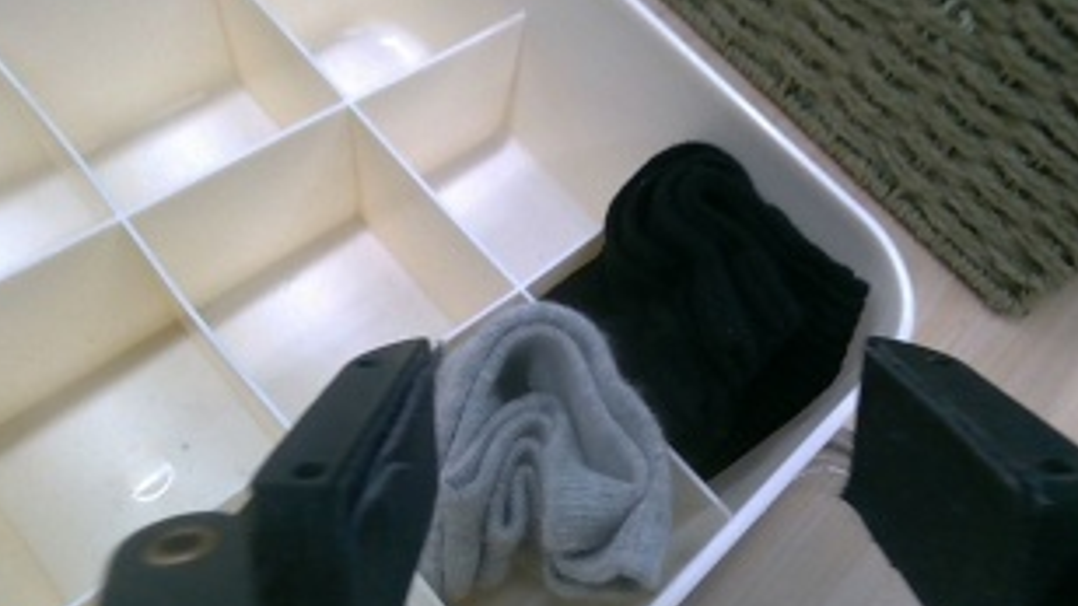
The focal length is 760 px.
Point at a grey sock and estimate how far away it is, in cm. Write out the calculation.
Position in the image: (551, 450)
Opposite edges: (547, 303), (547, 586)
Span in pixels = 586 - 303 = 283 px
Actual span ~ 5.1 cm
Depth = focal length * actual span / span in pixels = 760 * 5.1 / 283 = 13.7 cm
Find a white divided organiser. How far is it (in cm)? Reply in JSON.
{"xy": [57, 253], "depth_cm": 15.3}
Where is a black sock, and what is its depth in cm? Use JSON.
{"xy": [726, 292], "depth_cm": 15.4}
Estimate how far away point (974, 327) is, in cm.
25.9
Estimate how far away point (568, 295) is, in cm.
18.4
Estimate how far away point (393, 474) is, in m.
0.079
